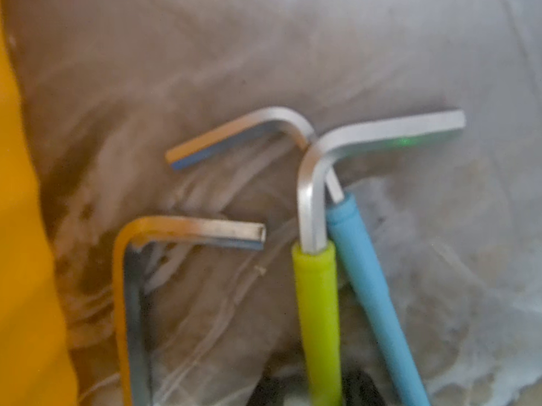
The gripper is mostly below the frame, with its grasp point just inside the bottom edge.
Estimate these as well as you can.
Q: Before grasping, in my camera's picture, do I need to go up or down to point straight at the green hex key near (319,313)?
(A) down
(B) up
A: B
